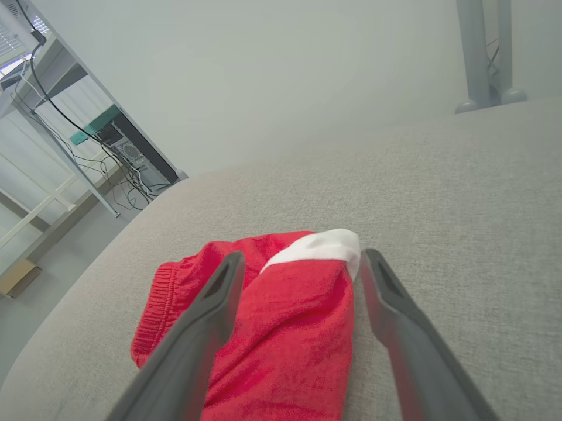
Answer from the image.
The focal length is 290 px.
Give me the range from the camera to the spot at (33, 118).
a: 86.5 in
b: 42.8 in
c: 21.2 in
b: 42.8 in

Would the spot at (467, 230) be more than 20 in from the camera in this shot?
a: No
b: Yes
a: No

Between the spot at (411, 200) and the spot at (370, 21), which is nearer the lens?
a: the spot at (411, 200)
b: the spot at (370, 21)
a: the spot at (411, 200)

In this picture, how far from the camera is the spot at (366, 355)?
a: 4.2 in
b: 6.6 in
b: 6.6 in

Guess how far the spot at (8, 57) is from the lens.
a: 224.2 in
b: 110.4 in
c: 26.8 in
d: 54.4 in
d: 54.4 in

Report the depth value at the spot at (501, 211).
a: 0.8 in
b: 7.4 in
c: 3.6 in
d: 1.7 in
b: 7.4 in

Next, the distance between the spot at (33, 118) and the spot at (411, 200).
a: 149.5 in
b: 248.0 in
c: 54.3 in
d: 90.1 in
c: 54.3 in

